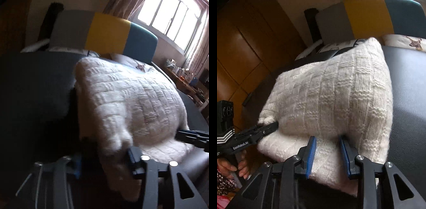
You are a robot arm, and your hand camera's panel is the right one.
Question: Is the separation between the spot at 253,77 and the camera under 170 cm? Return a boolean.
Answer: true

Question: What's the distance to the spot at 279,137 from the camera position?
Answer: 14.9 cm

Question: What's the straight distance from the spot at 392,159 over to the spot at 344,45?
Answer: 72.6 cm

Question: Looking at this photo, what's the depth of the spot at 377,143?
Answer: 7.3 cm

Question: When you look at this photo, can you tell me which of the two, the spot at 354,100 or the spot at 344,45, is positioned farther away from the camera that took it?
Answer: the spot at 344,45

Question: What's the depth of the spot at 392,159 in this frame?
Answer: 8.8 cm

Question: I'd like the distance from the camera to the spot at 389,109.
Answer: 7.3 cm

